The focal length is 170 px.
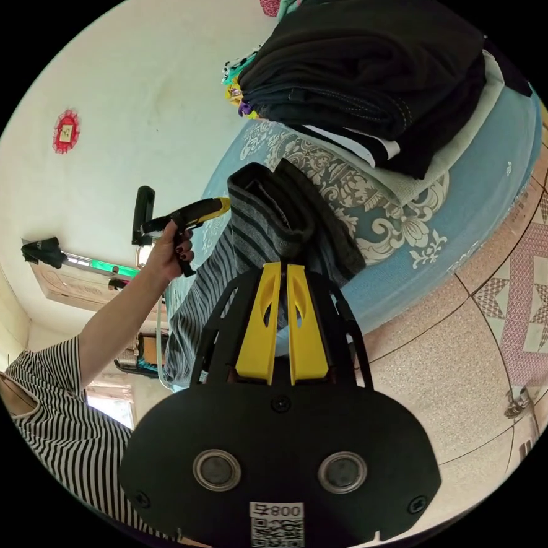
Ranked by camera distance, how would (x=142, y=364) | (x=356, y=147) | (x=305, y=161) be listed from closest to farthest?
(x=356, y=147)
(x=305, y=161)
(x=142, y=364)

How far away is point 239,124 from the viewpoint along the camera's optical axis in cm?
83.0

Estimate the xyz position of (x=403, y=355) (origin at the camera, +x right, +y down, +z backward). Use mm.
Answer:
(584, 378, -613)

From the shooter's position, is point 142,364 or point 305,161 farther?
point 142,364

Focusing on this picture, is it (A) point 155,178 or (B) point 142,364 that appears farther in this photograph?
(B) point 142,364

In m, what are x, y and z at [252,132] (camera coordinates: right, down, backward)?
(-0.113, -0.692, -0.694)

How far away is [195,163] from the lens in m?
0.950

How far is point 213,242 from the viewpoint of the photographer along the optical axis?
66.9cm

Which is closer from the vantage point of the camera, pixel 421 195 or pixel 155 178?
pixel 421 195

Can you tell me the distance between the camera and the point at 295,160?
38.3 centimetres

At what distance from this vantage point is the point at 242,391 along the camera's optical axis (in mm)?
49

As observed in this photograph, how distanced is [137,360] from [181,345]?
226.1 cm

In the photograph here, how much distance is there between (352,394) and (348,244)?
21.4cm

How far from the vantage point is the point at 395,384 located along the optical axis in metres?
0.608

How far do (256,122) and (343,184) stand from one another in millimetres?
796

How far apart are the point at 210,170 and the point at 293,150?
865 mm

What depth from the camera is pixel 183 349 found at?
70.2 centimetres

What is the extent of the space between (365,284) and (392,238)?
7.9cm

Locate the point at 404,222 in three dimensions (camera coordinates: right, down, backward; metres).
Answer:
(0.172, -0.067, -0.185)

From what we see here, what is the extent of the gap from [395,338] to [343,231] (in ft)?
2.365

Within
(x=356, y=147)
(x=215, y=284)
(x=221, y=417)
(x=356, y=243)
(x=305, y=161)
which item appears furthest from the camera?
(x=215, y=284)

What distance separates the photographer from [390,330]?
2.246 feet

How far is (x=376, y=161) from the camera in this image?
0.143 meters
